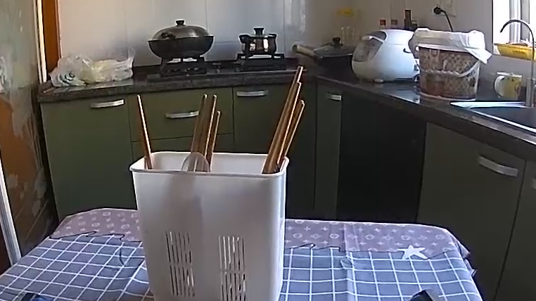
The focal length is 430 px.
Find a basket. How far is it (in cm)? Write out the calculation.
Location: (213, 232)
Endpoints: (140, 232), (284, 237)
Apparent size = √((284 - 140)² + (237 - 232)²) = 144 px
True size ≈ 14.1 cm
Depth = focal length · true size / apparent size = 430 · 14.1 / 144 = 42.1 cm
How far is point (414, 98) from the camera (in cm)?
124.8
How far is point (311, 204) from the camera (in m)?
2.203
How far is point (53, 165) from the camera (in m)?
1.910
